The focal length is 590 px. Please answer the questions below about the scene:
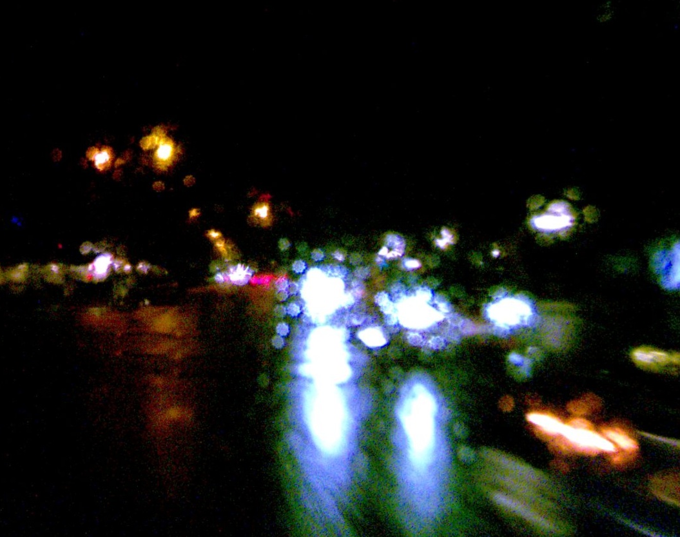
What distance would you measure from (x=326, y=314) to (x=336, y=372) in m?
8.20

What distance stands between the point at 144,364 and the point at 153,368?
47 centimetres

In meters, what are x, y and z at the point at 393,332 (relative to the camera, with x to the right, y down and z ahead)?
(0.73, 1.09, 10.55)

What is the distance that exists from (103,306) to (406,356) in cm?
2036

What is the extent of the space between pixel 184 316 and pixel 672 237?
7116cm

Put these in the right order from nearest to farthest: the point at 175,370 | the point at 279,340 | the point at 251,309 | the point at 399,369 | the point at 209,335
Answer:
the point at 175,370 < the point at 399,369 < the point at 279,340 < the point at 209,335 < the point at 251,309

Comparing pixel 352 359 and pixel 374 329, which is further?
pixel 374 329

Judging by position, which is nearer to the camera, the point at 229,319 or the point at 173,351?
the point at 173,351

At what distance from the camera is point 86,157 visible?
155 ft

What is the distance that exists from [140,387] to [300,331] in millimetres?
7233

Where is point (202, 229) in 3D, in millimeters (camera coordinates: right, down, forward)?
(-16380, -4440, 66035)

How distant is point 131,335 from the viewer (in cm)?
1352

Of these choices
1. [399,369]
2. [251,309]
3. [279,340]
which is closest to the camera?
[399,369]

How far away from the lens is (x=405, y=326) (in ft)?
32.7

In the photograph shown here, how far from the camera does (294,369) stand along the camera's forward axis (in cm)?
858

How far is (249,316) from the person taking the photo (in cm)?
1881

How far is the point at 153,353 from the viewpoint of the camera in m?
10.5

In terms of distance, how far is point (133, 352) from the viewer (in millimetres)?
10381

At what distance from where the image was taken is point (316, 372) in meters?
8.51

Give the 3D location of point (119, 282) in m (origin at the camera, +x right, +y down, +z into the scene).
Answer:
(-11.30, 0.74, 27.98)

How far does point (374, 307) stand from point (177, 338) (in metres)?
4.77

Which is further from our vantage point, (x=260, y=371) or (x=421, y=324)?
(x=421, y=324)

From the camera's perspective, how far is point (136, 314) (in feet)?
64.1
